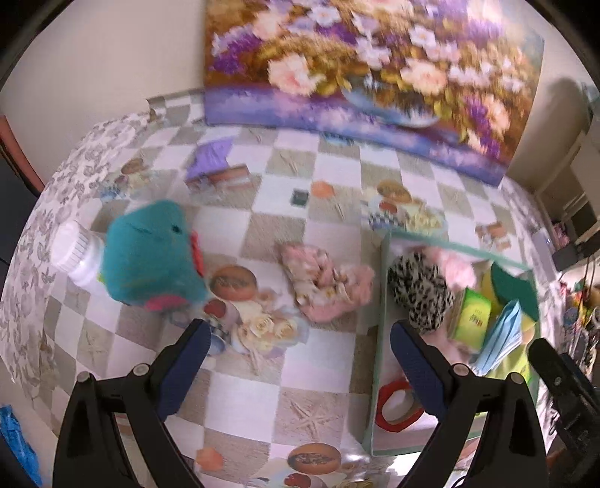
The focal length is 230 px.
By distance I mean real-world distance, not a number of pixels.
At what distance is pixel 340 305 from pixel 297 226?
109mm

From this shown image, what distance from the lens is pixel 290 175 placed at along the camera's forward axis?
0.296 metres

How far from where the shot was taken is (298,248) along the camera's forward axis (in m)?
0.227

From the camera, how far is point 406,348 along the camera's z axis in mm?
92

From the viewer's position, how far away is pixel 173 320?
0.210 m

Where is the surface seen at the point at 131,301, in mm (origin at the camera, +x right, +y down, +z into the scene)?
(-137, 36, 150)

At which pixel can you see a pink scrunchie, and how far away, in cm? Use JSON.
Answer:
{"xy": [326, 282], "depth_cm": 20.9}

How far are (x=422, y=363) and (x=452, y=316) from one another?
6.83 inches

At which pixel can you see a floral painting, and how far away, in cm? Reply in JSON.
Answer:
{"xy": [356, 75], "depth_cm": 25.7}

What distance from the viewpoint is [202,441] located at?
0.158m

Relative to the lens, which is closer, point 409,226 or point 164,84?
point 409,226

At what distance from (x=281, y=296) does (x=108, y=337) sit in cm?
21.7

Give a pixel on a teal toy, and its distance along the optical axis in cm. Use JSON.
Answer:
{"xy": [149, 251], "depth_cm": 14.7}

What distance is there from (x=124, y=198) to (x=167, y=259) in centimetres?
23.5

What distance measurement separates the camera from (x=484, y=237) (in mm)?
277

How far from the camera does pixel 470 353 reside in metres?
0.181

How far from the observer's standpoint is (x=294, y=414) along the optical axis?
17.9cm

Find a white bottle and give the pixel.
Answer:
[75,255]

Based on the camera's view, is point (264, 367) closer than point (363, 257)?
Yes

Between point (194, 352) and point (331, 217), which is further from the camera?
point (331, 217)

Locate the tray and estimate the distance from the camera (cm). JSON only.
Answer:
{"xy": [382, 338], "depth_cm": 18.6}

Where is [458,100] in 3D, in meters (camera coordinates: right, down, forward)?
(0.261, -0.257, 0.240)
